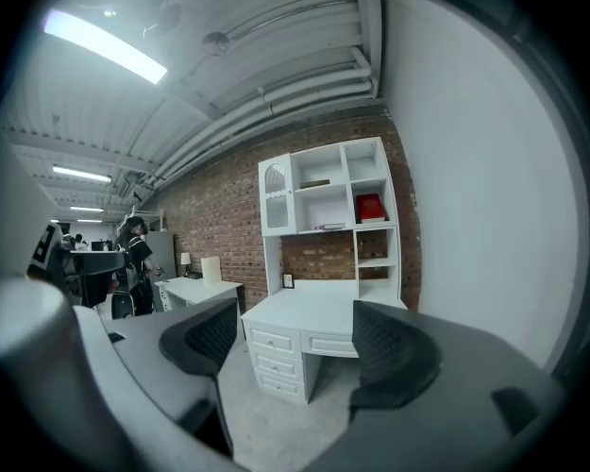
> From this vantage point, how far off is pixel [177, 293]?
approximately 121.9 cm
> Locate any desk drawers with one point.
[276, 359]
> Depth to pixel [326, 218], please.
approximately 122.7 cm
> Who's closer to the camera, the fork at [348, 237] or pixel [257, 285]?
no fork in view
